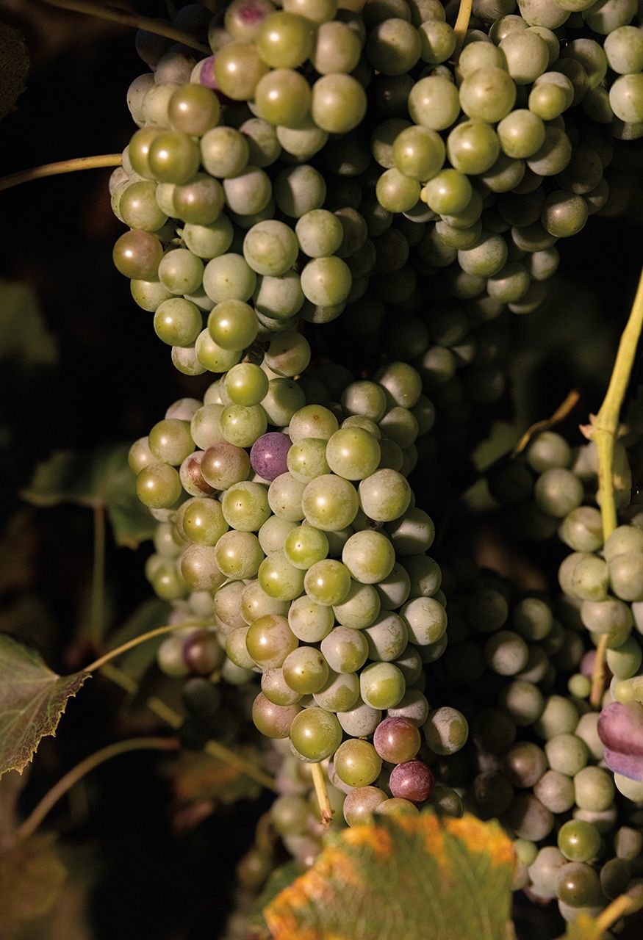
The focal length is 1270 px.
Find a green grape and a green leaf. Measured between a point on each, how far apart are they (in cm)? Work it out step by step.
Green grape: pixel (282, 97), depth ≈ 26.7 cm
Green leaf: pixel (94, 489), depth ≈ 39.8 cm
Gap in the image plane ≈ 10.5 cm
Depth gap = 39.8 − 26.7 = 13.1 cm
Total distance = √(gap in the image plane² + depth gap²) = √(10.5² + 13.1²) = 16.8 cm
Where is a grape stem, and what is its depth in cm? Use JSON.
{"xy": [178, 721], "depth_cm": 38.8}
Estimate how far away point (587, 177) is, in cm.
30.3
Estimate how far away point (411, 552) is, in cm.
30.1
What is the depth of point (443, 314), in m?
0.33
